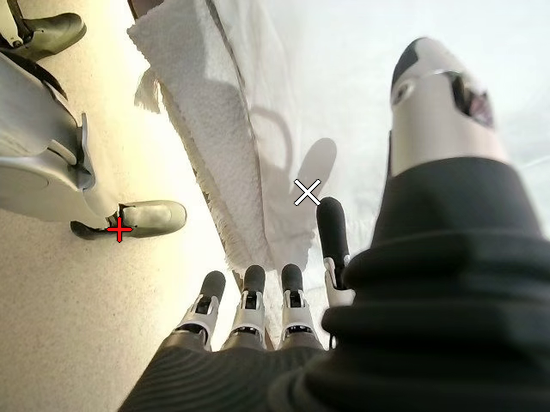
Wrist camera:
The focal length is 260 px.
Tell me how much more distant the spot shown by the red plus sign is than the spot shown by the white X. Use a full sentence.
The difference in camera distance, the spot shown by the red plus sign minus the spot shown by the white X, is 25 cm.
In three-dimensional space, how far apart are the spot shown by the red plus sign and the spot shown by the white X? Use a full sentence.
The Euclidean distance from the spot shown by the red plus sign to the spot shown by the white X measures 39 cm.
